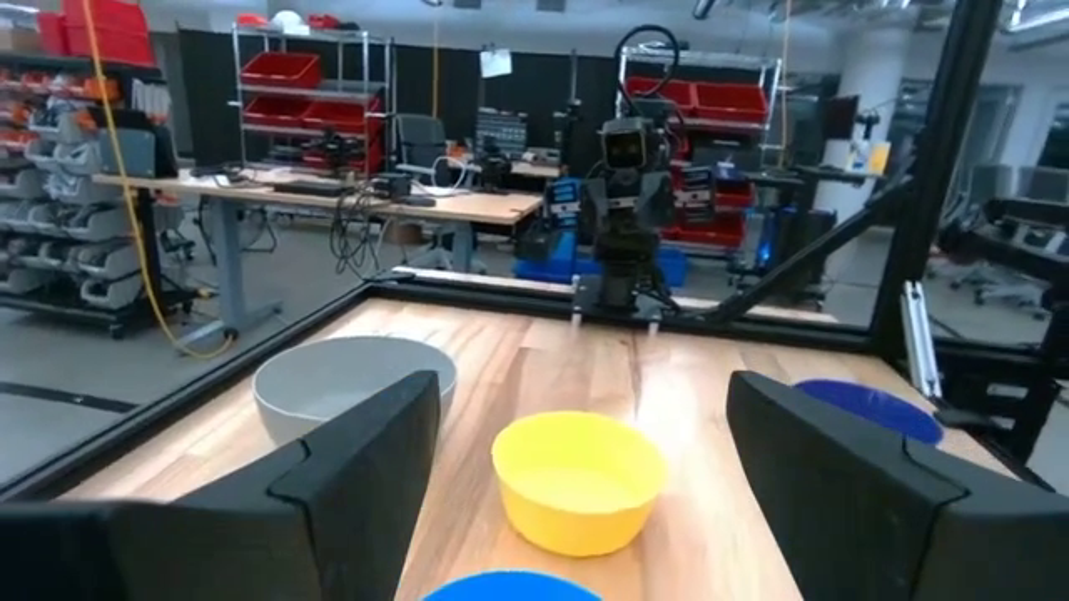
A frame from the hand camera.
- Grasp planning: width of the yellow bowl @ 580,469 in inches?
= 4.3
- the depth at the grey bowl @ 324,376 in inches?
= 19.0
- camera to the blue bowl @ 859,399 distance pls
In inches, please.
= 19.6
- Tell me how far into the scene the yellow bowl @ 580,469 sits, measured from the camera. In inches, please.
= 16.5
